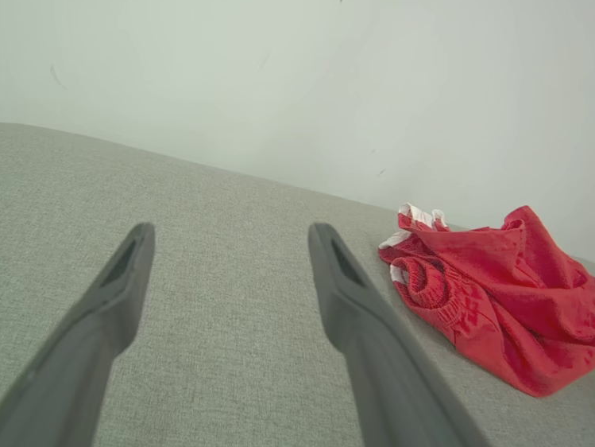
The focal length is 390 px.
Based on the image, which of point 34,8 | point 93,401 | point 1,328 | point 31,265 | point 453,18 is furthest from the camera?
point 453,18

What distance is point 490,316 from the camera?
335mm

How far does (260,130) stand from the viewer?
629 mm

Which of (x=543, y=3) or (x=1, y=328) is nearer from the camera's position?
(x=1, y=328)

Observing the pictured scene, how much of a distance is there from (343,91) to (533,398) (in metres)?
0.455

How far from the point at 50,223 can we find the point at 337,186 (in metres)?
0.509

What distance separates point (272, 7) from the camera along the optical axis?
0.531 m

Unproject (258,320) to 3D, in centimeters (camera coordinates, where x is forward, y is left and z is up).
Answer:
(28.6, 2.9, -7.0)

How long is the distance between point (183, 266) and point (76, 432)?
247mm

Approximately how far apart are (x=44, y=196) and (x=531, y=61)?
0.711m

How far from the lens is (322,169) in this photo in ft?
2.263

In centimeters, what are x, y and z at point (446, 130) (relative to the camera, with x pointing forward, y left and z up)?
(68.5, -24.3, 15.7)

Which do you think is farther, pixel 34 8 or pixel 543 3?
pixel 543 3

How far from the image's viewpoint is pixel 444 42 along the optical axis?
1.976ft

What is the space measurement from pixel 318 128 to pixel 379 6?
7.70 inches

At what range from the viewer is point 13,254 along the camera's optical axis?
250mm

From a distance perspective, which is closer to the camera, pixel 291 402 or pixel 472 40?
pixel 291 402

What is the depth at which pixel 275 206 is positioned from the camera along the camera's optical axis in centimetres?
44.0

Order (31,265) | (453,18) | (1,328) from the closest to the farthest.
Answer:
1. (1,328)
2. (31,265)
3. (453,18)

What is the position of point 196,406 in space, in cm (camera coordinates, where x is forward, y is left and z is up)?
(22.3, 5.8, -10.6)

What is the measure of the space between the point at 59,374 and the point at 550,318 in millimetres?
369

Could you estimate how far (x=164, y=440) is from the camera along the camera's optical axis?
20.3 cm

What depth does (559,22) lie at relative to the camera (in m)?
0.616
